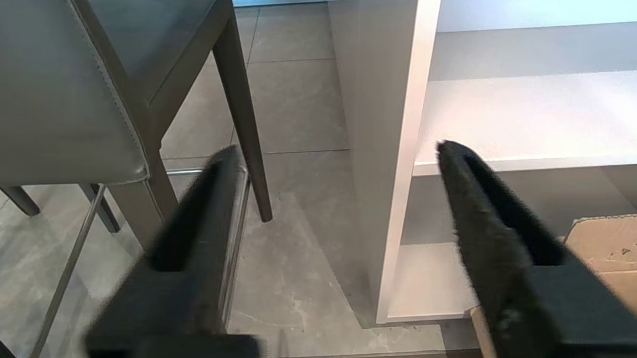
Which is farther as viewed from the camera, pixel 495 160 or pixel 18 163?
pixel 495 160

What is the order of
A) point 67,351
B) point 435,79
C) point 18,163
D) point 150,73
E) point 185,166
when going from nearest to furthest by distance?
point 18,163
point 150,73
point 435,79
point 67,351
point 185,166

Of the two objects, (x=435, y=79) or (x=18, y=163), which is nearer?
(x=18, y=163)

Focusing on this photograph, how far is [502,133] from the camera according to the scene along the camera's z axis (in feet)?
1.45

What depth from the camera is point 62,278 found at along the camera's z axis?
27.61 inches

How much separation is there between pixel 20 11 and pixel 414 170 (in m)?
0.35

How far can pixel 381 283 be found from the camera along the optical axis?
56.4 cm

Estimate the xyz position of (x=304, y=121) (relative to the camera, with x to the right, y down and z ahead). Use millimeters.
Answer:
(-47, -186, 1239)

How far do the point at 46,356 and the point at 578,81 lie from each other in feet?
3.33

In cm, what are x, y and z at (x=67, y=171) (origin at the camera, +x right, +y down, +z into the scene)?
(-19.7, -0.6, 29.6)

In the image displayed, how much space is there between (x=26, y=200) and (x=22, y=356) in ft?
1.33

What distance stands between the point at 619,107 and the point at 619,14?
0.28m

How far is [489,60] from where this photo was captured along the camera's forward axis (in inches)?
22.20

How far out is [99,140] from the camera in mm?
278

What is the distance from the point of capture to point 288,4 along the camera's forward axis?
197.3 centimetres

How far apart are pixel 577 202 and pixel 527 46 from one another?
394 mm

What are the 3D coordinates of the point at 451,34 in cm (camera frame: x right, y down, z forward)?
(22.1, -24.2, 63.7)

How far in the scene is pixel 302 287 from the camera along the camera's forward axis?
0.82 m

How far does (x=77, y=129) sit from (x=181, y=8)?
0.28 metres

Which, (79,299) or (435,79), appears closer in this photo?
(435,79)

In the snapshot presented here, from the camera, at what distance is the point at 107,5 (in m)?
0.49

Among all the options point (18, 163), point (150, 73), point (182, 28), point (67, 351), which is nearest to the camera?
point (18, 163)

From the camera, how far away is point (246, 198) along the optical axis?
99.9 cm
